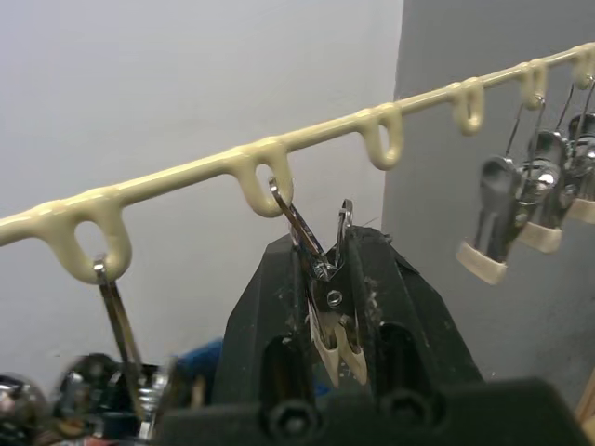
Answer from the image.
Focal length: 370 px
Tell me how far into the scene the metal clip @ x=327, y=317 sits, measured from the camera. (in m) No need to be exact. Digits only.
0.10
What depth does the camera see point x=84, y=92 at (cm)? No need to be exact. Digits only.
63
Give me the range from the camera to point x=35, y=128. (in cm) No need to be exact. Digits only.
62
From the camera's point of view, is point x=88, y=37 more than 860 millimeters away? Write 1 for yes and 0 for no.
0
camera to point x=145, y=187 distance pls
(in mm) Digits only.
86
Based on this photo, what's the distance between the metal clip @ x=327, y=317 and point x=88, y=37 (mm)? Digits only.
707
